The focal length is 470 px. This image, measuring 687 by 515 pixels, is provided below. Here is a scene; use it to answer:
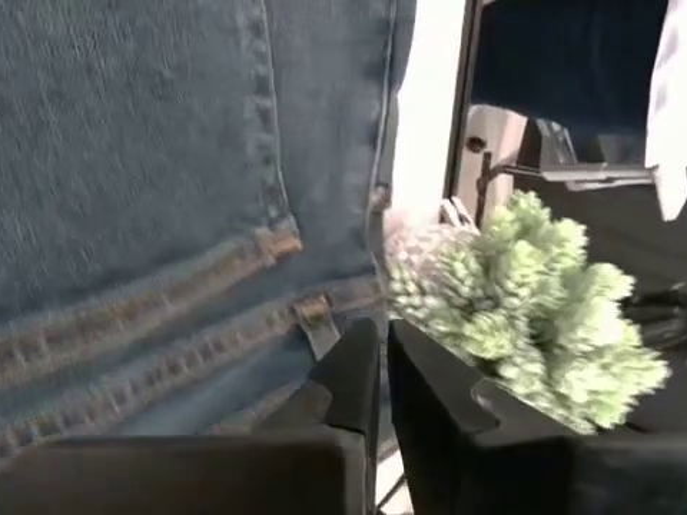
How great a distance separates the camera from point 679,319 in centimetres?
44.3

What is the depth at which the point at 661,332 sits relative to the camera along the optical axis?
0.446 m

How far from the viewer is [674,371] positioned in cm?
45.6

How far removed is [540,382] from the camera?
211 mm

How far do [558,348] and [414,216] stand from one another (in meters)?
0.135

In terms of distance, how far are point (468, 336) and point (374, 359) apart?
0.436 ft

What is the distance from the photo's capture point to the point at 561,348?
0.692 feet

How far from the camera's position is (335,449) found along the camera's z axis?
0.035 meters

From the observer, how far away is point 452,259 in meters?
0.224

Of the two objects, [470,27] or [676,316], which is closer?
[470,27]

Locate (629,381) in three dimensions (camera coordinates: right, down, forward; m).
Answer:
(0.131, 0.057, 0.212)

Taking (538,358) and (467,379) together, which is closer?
(467,379)

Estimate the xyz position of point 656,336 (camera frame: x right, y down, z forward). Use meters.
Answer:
(0.303, 0.077, 0.447)

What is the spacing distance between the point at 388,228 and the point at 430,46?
0.368 ft

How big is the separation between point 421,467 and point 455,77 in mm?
285

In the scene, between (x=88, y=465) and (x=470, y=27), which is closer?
(x=88, y=465)

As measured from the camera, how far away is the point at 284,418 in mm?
63

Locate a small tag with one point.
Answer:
(322, 322)
